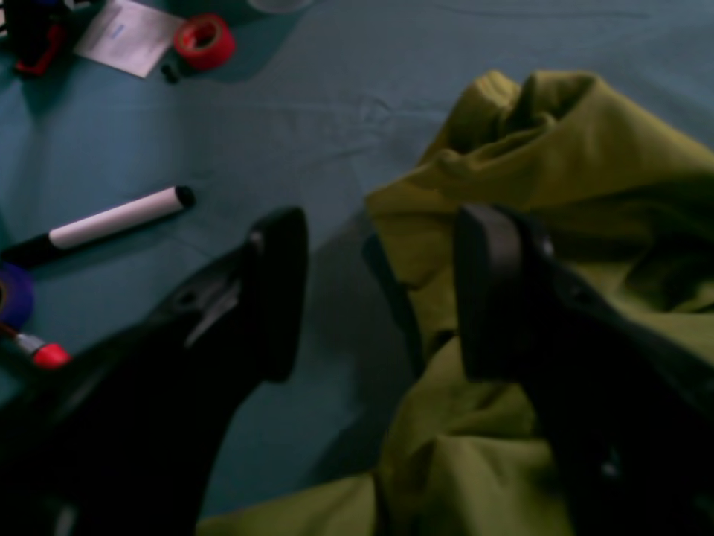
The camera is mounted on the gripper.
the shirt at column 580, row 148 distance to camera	7.7 inches
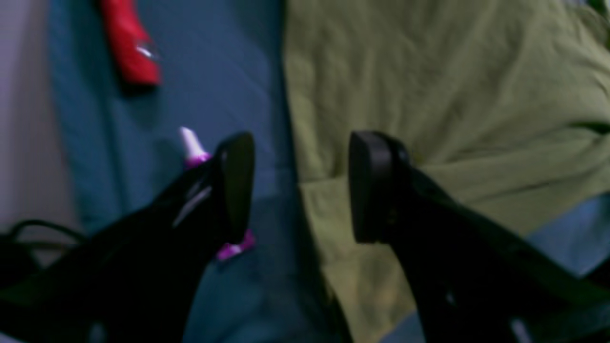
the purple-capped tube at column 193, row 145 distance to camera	6.3 inches
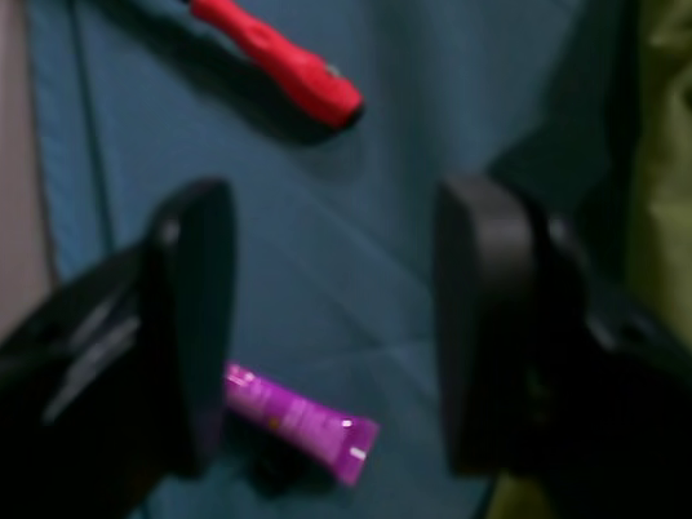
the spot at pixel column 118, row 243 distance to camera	10.9 inches
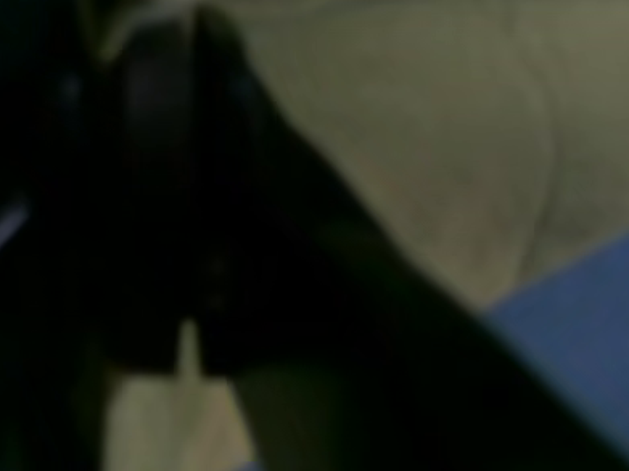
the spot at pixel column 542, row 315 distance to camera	7.6 inches
